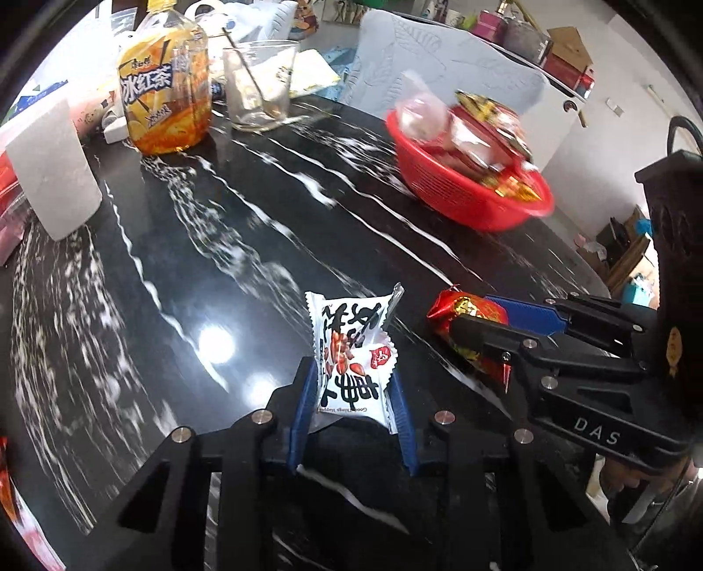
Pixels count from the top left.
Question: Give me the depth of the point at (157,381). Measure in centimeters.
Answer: I'd say 11.5 cm.

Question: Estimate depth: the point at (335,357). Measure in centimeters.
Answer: 10.9 cm from the camera.

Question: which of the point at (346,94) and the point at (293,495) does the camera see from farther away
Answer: The more distant is the point at (346,94).

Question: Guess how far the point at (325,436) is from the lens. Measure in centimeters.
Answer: Roughly 12.1 cm.

